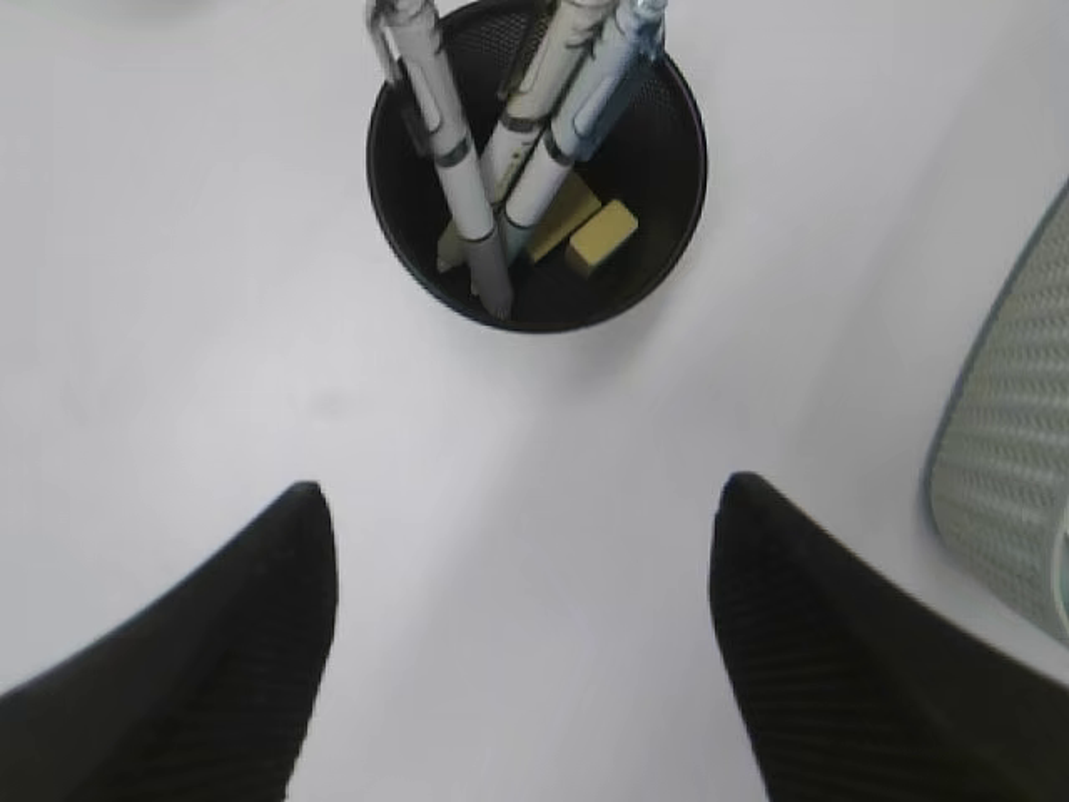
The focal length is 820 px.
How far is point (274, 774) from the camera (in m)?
0.095
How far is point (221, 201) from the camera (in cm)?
28.7
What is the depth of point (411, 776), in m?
0.301
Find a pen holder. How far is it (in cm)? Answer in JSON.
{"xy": [652, 166], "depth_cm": 23.4}
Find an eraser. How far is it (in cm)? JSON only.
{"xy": [613, 224], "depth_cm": 25.9}
